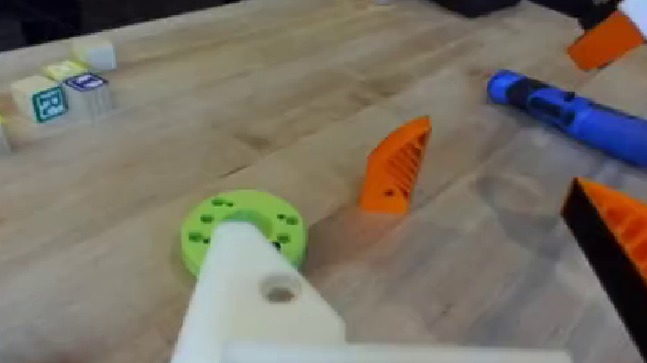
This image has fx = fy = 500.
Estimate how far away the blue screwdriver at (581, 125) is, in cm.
52.4
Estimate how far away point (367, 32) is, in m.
0.717
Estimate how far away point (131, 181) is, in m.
0.408
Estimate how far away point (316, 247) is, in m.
0.375
